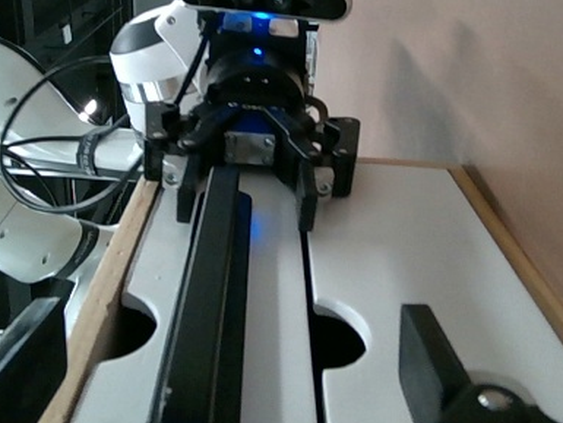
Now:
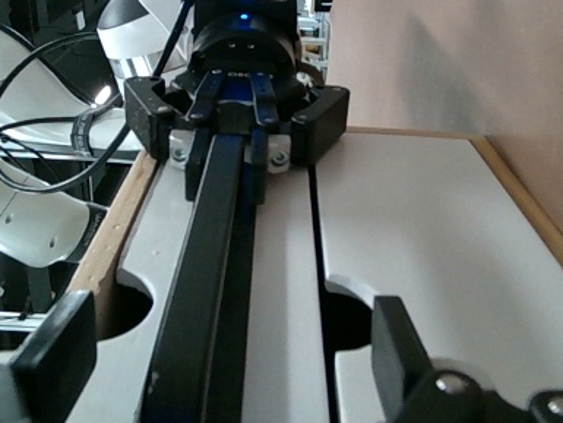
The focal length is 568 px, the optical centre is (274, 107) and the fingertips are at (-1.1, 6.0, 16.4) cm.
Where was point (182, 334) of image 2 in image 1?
[190, 354]
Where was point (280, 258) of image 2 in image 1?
[272, 283]
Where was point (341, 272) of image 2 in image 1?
[328, 297]
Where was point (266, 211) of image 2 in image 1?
[259, 238]
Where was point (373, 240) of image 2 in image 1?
[357, 267]
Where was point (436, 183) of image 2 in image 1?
[417, 211]
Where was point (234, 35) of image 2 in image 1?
[249, 70]
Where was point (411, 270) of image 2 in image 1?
[391, 294]
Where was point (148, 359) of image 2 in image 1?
[155, 376]
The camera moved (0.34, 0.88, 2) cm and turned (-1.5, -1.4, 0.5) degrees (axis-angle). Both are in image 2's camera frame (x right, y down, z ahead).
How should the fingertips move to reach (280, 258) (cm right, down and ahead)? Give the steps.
Match in image 1: (272, 283)
Lens distortion: small
Without the rotation = (272, 283) rotated by (1.5, 1.4, -0.5) degrees = (287, 267)
Shift in y = 267 - 258 = 9 px, too small to triangulate
Depth by eye ≈ 22.7 cm
Right of the camera = (x - centre x) × depth / focal length = (280 - 274) × 22.7 / 568 = 0.2 cm
Down from the camera = (y - centre y) × depth / focal length = (258 - 107) × 22.7 / 568 = 6.0 cm
From the fingertips = (right, down, depth) - fingertips = (0.2, 6.0, 22.7) - (-1.1, 6.0, 16.4) = (1.3, 0.0, 6.3) cm
Between the fingers? no
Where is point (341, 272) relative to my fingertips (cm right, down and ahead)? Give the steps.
Match in image 1: (328, 297)
Lens distortion: small
Without the rotation = (328, 297) rotated by (1.5, 1.4, -0.5) degrees = (343, 281)
Shift in y = 281 - 272 = 9 px, too small to triangulate
Depth by eye ≈ 21.8 cm
Right of the camera = (x - centre x) × depth / focal length = (341 - 274) × 21.8 / 568 = 2.6 cm
Down from the camera = (y - centre y) × depth / focal length = (272 - 107) × 21.8 / 568 = 6.3 cm
From the fingertips = (right, down, depth) - fingertips = (2.6, 6.3, 21.8) - (-1.1, 6.0, 16.4) = (3.7, 0.3, 5.4) cm
Between the fingers? no
